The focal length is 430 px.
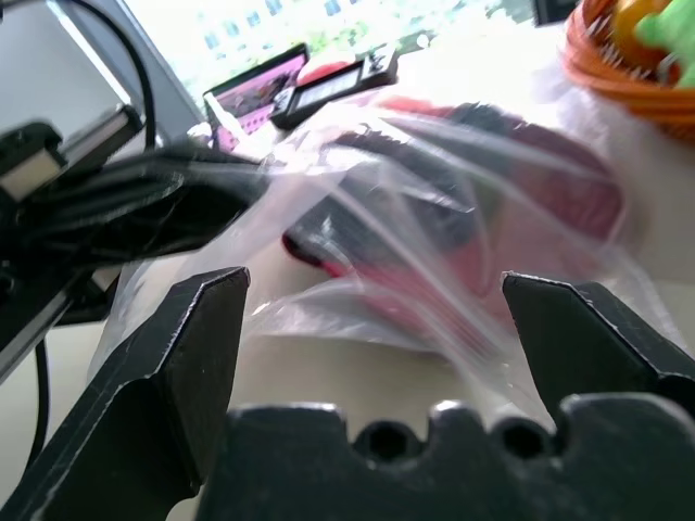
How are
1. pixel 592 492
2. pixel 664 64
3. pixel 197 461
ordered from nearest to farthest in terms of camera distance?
1. pixel 592 492
2. pixel 197 461
3. pixel 664 64

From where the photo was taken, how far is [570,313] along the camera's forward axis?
0.251ft

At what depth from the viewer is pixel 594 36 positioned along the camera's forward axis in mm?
258

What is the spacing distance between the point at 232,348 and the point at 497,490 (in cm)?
6.2

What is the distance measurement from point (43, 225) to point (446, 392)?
162 millimetres

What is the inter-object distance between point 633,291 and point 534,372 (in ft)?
0.446

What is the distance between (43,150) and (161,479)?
11.4 centimetres

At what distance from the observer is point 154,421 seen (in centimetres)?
6.1

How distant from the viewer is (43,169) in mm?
129

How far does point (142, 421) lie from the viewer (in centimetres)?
6.0

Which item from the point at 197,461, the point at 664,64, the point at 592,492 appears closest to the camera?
the point at 592,492

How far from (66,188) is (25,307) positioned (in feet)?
0.129

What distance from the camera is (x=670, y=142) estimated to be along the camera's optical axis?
243 millimetres

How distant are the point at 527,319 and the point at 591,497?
0.176 ft

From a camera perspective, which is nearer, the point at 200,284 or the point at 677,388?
the point at 677,388

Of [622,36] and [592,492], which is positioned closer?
[592,492]

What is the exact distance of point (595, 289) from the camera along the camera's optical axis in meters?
0.077

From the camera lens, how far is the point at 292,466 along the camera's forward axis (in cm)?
4.6

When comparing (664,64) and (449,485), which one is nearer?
(449,485)

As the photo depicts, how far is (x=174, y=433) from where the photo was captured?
63mm

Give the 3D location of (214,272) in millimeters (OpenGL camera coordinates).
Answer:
(-28, -3, -92)

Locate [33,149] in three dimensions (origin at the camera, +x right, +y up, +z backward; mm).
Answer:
(-94, 34, -127)

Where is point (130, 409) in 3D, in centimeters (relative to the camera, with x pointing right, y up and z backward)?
(-3.0, -2.1, -5.9)
